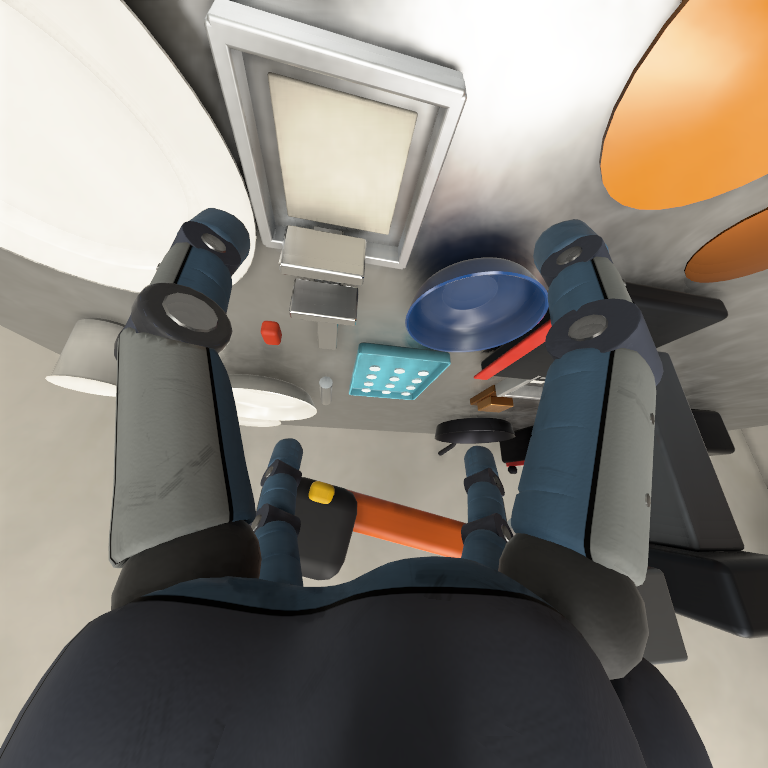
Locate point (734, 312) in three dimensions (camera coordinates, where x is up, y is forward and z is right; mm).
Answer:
(93, 352, 455)

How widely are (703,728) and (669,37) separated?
218.3 cm

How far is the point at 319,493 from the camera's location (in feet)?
0.770

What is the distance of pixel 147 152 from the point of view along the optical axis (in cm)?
19.1

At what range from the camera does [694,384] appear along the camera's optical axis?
58.6cm

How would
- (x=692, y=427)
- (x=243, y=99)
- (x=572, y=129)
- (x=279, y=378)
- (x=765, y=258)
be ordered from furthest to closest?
(x=279, y=378) > (x=692, y=427) > (x=765, y=258) > (x=572, y=129) > (x=243, y=99)

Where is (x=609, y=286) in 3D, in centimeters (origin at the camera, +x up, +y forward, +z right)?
(2.3, 6.4, 5.3)

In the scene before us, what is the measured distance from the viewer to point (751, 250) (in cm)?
25.7

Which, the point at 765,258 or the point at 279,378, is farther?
the point at 279,378

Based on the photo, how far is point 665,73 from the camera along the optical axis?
0.489ft

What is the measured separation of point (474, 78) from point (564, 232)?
145 mm

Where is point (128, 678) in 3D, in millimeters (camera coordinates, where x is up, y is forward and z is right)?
(-28, 26, -24)

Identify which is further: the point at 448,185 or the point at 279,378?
the point at 279,378

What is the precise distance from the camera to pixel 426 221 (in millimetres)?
241

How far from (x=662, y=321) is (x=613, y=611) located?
0.431 meters

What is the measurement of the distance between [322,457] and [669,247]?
1.161 metres

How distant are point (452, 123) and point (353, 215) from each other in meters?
0.100

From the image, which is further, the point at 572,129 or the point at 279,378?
the point at 279,378

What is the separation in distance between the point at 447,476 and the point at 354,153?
126.2 cm

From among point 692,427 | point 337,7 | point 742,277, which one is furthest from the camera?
point 692,427

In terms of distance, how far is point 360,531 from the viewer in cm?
25.1

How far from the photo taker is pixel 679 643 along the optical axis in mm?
207

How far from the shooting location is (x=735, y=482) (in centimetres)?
157.3
